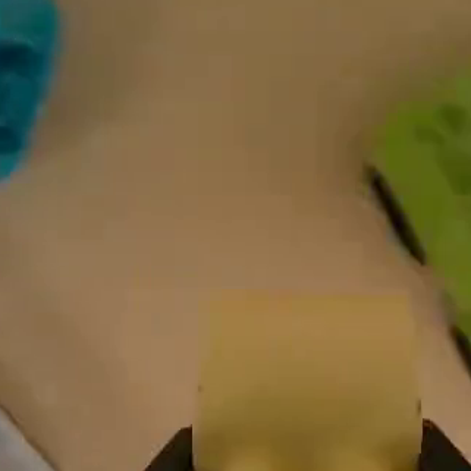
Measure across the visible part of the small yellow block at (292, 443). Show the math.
Physical size ≈ 3.3 cm
Edge pixels: (192, 443), (420, 443)
Size in pixels = 420 - 192 = 228 px
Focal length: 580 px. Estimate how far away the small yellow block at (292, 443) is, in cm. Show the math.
Depth = focal length · physical size / size in pixels = 580 · 3.3 / 228 = 8.4 cm
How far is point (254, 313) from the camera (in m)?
0.088
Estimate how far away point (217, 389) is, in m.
0.082
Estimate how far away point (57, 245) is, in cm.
16.2
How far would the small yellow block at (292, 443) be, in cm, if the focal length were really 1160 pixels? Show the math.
Depth = focal length · physical size / size in pixels = 1160 · 3.3 / 228 = 16.8 cm
